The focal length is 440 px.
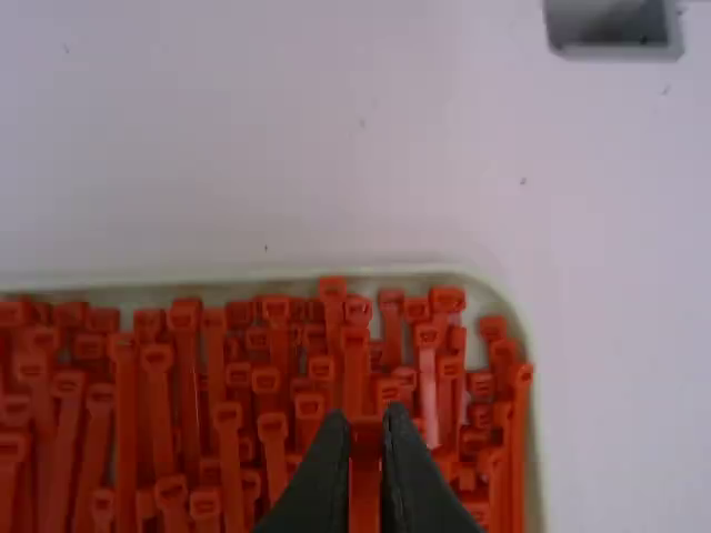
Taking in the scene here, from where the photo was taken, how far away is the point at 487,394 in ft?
0.51

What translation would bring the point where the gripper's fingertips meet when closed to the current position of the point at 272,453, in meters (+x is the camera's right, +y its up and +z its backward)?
(-0.030, -0.024, -0.042)

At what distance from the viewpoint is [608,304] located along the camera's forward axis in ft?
0.58

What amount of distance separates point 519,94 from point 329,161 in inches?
3.44

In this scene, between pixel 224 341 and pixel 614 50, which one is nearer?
pixel 224 341

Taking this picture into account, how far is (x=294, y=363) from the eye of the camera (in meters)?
0.15

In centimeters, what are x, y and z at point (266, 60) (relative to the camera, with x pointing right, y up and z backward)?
(-3.9, 8.3, -17.0)

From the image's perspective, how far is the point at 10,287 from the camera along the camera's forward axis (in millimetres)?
138

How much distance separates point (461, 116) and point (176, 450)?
16.3 centimetres

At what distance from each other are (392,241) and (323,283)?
36 mm

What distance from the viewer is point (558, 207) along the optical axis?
179 mm

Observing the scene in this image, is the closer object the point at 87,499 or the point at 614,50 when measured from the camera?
the point at 87,499

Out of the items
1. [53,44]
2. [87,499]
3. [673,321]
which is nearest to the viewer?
[87,499]

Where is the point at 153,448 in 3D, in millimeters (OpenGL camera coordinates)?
(-67, -56, -136)

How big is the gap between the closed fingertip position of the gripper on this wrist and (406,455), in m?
0.03

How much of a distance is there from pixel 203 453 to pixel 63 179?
0.11 m

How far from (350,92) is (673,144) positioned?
14.5 centimetres

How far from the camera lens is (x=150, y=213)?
156 millimetres

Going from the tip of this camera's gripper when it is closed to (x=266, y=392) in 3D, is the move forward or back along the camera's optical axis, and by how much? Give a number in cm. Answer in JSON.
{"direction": "forward", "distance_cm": 4.6}

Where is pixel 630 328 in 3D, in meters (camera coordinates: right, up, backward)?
(0.109, -0.024, -0.177)

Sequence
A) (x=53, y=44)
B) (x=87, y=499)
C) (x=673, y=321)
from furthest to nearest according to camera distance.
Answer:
(x=673, y=321)
(x=53, y=44)
(x=87, y=499)

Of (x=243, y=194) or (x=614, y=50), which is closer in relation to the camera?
(x=243, y=194)

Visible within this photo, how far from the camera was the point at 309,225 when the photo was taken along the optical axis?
164mm

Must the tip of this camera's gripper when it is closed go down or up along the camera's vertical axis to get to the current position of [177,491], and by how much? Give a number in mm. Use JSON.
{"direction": "down", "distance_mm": 35}

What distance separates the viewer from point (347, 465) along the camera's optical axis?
0.245 feet

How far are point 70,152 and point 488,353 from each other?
0.17m

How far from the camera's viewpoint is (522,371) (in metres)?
0.15
